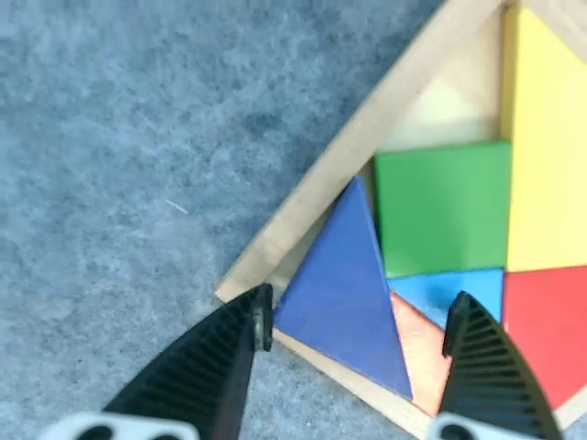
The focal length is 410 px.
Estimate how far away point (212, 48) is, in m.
0.111
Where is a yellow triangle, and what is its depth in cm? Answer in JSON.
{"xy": [546, 137], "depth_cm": 10.7}
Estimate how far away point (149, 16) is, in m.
0.108
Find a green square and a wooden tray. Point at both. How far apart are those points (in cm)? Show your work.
Green square: at (440, 206), depth ≈ 11.3 cm
Wooden tray: at (359, 128), depth ≈ 10.9 cm
Difference in the image plane ≈ 3.0 cm
Depth difference = 11.3 − 10.9 = 0.4 cm
Total distance = √(difference in the image plane² + depth difference²) = √(3.0² + 0.4²) = 3.0 cm
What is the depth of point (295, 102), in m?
0.114
